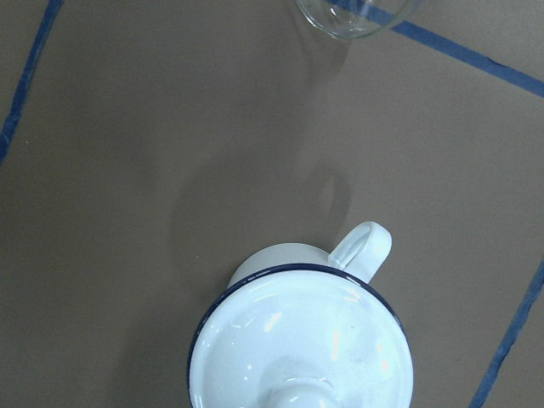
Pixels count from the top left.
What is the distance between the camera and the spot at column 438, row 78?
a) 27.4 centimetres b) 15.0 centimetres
a
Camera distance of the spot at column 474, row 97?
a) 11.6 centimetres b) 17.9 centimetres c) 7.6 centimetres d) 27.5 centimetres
d
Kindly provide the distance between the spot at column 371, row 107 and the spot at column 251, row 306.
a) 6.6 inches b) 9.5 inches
a
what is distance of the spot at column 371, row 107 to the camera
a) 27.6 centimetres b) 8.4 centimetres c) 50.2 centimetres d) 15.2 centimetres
a
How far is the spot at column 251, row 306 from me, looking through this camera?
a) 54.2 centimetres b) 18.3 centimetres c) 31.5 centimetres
b
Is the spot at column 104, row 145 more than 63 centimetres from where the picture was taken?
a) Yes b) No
b
